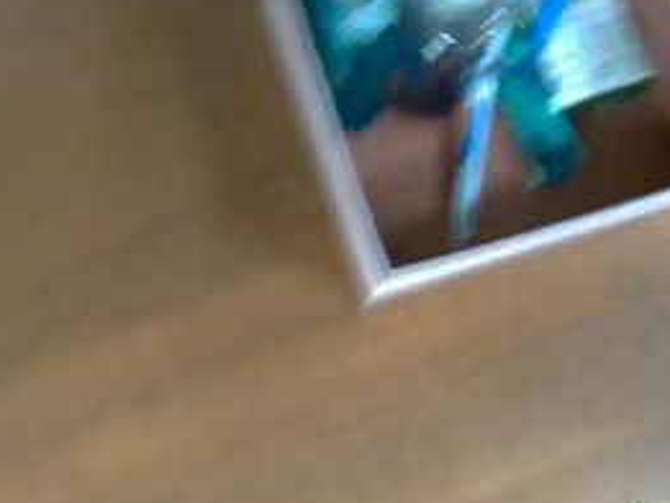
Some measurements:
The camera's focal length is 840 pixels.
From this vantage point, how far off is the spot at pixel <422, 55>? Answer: 424 mm
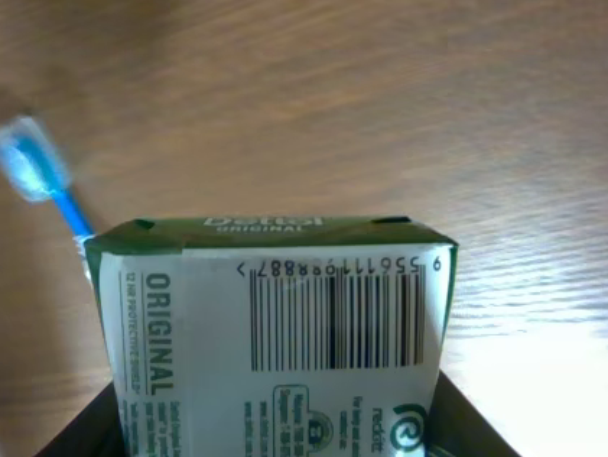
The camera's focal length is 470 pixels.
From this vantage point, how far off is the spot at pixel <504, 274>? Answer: 229 mm
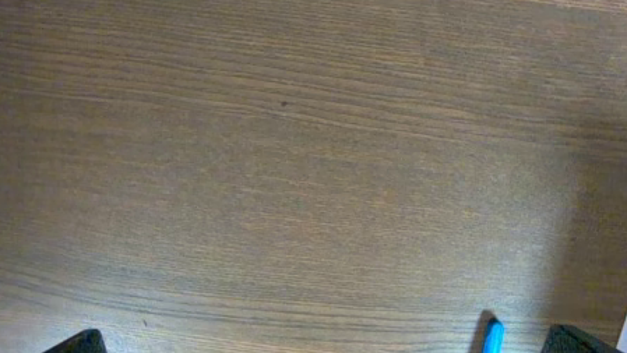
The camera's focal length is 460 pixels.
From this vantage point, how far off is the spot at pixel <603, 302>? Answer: 335 mm
